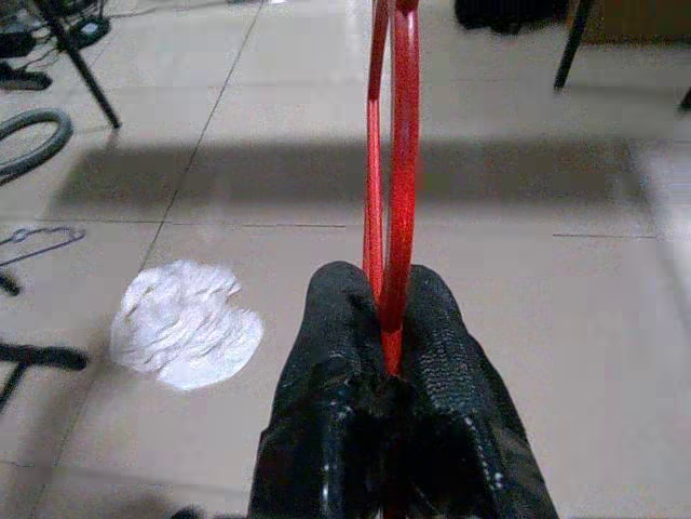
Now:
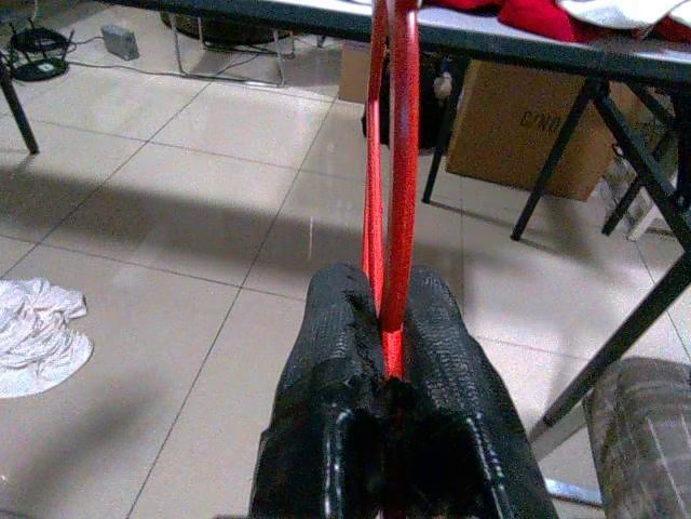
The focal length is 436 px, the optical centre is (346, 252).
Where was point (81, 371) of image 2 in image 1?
[261, 347]
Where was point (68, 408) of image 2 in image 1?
[265, 386]
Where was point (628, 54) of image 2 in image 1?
out of view
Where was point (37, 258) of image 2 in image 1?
[169, 239]
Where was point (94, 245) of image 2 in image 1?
[219, 214]
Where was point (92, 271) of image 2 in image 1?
[228, 242]
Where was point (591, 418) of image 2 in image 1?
out of view
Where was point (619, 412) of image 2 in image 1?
out of view
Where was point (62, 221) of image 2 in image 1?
[175, 194]
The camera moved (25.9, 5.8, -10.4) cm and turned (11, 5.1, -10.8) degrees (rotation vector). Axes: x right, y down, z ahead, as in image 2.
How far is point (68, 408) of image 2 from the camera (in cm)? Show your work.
Same point in image 1: (265, 386)
Lens distortion: small
With the camera's turn undone = (265, 386) rotated by (-11, -5.1, 10.8) degrees = (181, 465)
Parallax in x = 181 − 68 = 113 px
Pixels from centre = 181 − 346 = -165 px
Depth = (focal length × move right − pixels from centre × move ahead) ÷ parallax = (436 × 25.9 − (-165) × (-10.4)) ÷ 113 = (11292.4 − 1716) ÷ 113 = 9576.4 ÷ 113 = 84.7 cm
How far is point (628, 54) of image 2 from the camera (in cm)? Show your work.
Same point in image 1: out of view, so can't triangulate
Estimated depth ≈ 40.7 cm
